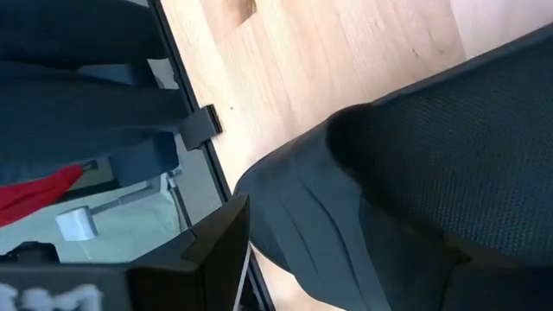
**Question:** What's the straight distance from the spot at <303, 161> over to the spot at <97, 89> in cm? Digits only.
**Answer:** 65.0

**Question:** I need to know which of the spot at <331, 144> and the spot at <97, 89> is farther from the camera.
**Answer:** spot at <97, 89>

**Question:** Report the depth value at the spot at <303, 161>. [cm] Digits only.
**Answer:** 14.4

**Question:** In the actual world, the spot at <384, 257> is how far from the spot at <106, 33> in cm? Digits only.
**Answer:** 76.9

